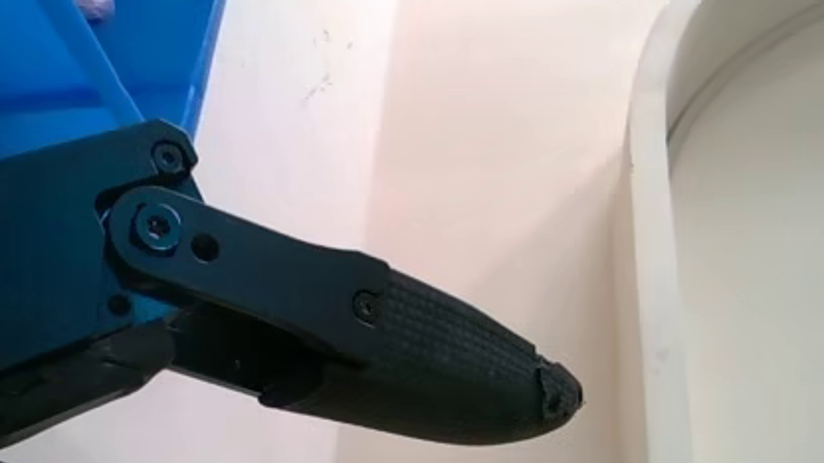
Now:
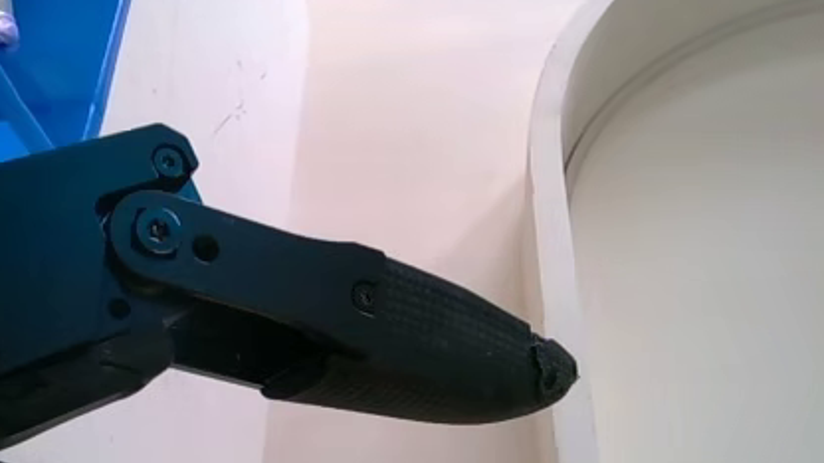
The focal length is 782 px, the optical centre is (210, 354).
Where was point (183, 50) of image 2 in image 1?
[269, 18]
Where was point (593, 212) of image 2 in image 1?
[696, 192]
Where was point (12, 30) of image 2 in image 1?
[109, 5]
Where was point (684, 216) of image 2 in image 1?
[800, 198]
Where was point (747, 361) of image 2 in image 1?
out of view
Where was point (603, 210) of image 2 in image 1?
[707, 190]
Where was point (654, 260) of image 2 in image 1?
[763, 245]
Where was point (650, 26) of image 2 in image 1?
out of view
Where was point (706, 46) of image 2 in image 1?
out of view
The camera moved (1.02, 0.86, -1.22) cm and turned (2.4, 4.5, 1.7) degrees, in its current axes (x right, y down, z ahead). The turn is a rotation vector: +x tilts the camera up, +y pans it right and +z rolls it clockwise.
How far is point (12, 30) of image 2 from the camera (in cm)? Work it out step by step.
In image 1: (109, 5)
Lens distortion: small
Corrected for the turn = (109, 5) rotated by (-2.4, -4.5, -1.7) degrees = (38, 43)
Parallax in x = 38 - 12 = 26 px
Pixels from centre = 38 - 210 = -172 px
Depth = (focal length * move right - pixels from centre * move ahead) / parallax = (782 * 1.02 - (-172) * (-1.22)) / 26 = (797.64 - 209.84) / 26 = 587.8 / 26 = 22.6 cm
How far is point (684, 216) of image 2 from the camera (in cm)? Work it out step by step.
In image 1: (800, 198)
Lens distortion: too large to triangulate
Depth: about 73.8 cm
